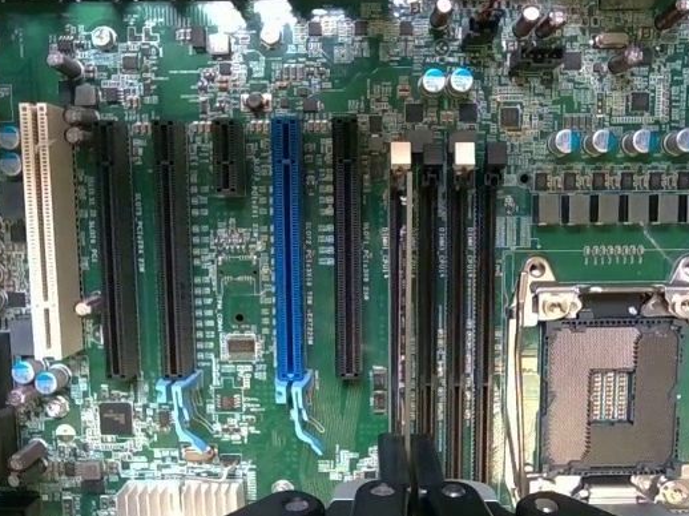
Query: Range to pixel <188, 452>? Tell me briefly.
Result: It's 197 millimetres away.
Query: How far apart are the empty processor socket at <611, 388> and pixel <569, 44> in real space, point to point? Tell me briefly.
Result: Best guess: 125 millimetres.
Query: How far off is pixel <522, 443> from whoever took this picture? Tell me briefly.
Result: The depth is 190 millimetres.
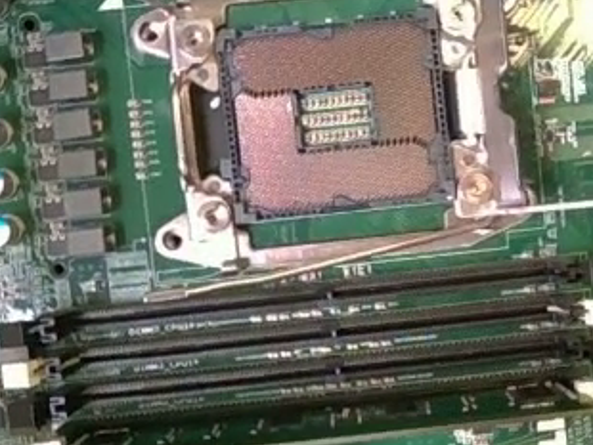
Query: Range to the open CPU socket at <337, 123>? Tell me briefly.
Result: It's 205 millimetres away.
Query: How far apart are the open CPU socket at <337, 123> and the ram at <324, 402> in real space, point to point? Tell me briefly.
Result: Best guess: 76 millimetres.
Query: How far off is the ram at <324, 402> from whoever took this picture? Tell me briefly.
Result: The depth is 202 millimetres.
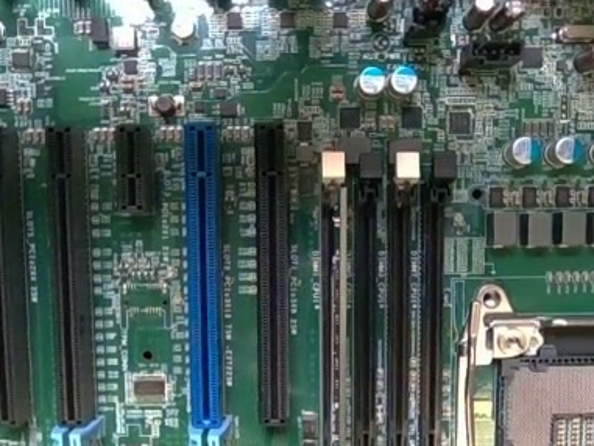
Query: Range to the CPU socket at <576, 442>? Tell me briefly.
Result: It's 190 millimetres away.
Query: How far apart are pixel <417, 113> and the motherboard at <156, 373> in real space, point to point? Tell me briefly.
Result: Best guess: 114 millimetres.
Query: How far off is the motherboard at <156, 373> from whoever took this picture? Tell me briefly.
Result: The depth is 190 millimetres.
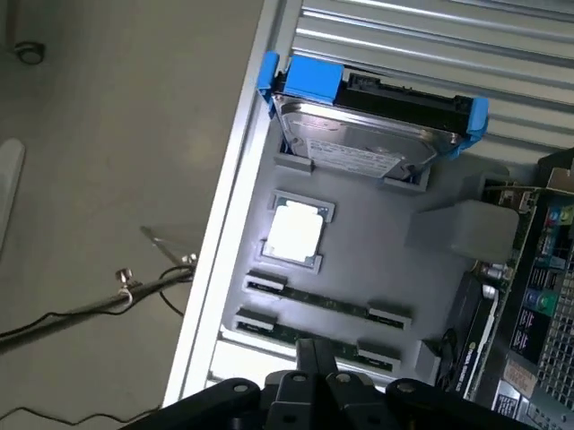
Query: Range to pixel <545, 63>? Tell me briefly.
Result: It's 311 millimetres away.
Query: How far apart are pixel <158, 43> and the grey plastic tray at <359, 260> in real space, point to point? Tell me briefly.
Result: Best guess: 1269 millimetres.
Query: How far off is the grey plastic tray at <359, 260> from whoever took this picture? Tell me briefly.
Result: The depth is 316 millimetres.
